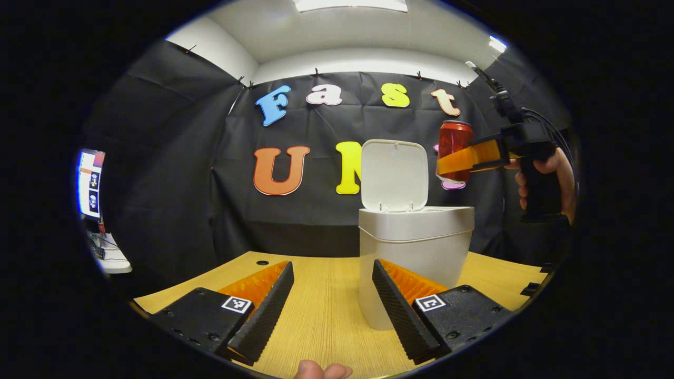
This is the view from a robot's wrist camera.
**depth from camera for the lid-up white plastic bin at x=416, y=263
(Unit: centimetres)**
19.2 centimetres.

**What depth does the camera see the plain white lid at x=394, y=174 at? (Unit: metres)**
0.380 metres.

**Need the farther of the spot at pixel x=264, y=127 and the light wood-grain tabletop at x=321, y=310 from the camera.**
The spot at pixel x=264, y=127.

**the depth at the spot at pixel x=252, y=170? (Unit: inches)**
31.8 inches.

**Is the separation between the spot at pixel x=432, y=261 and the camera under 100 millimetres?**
No.

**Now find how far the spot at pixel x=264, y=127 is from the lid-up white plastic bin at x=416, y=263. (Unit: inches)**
40.1 inches.

